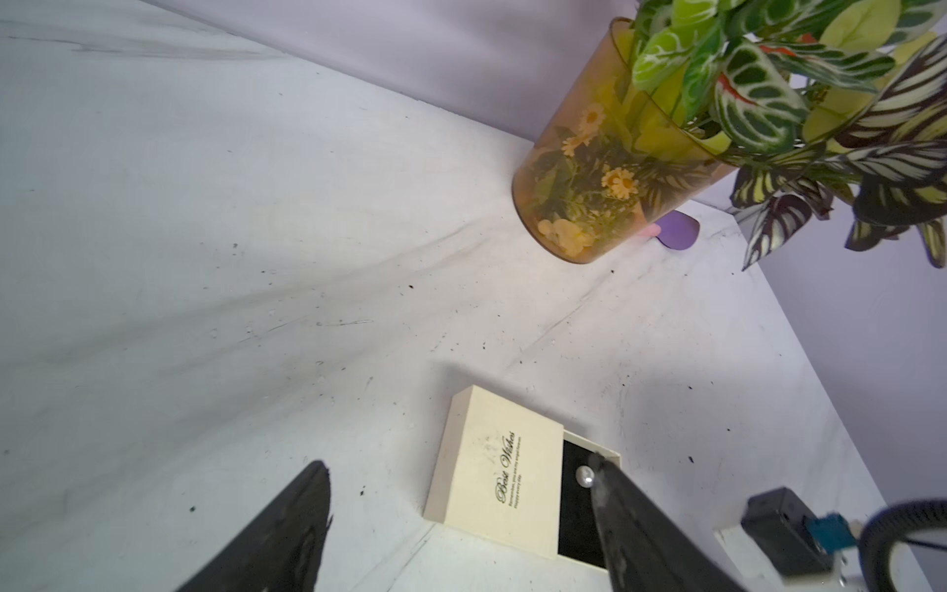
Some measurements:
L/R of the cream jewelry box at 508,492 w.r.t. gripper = Right
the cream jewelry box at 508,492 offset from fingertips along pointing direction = 2.8in
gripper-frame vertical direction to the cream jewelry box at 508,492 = Down
